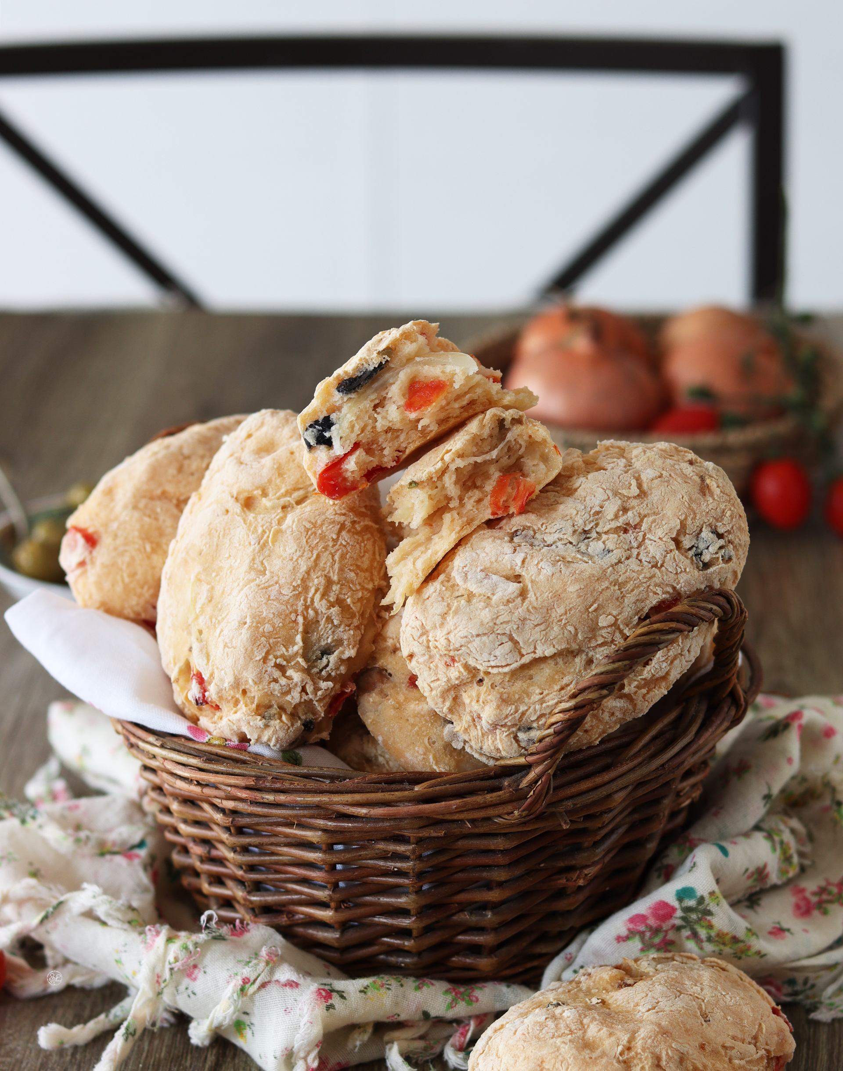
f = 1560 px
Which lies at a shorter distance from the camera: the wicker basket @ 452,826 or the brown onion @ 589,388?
wicker basket

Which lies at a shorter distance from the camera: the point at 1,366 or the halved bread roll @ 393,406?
halved bread roll @ 393,406

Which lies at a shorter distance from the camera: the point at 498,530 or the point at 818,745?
point at 498,530

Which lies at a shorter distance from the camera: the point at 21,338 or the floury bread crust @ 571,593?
floury bread crust @ 571,593

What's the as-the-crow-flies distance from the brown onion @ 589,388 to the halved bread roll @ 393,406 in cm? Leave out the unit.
42.3

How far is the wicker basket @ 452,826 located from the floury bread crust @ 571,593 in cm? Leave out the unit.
8.4

